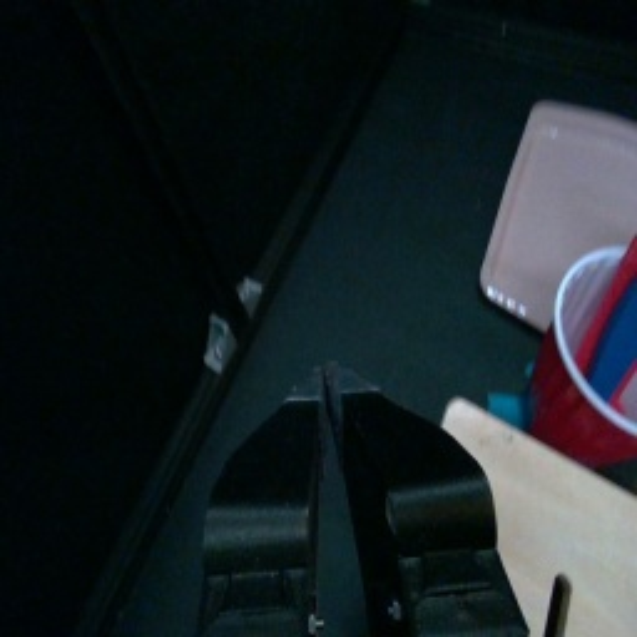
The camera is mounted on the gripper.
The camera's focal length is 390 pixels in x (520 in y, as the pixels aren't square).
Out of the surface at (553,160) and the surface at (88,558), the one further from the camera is the surface at (553,160).
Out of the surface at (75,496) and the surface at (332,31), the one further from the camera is the surface at (332,31).
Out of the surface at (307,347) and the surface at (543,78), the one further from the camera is the surface at (543,78).
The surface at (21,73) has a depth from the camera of 20 cm.
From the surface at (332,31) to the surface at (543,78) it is 29 cm.
